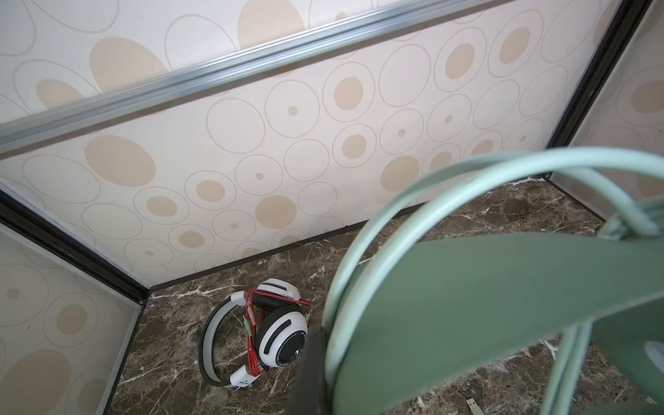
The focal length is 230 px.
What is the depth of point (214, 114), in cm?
42.0
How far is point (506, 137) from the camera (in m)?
0.591
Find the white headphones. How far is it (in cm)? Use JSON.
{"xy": [275, 343], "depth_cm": 39.6}
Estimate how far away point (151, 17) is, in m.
0.320
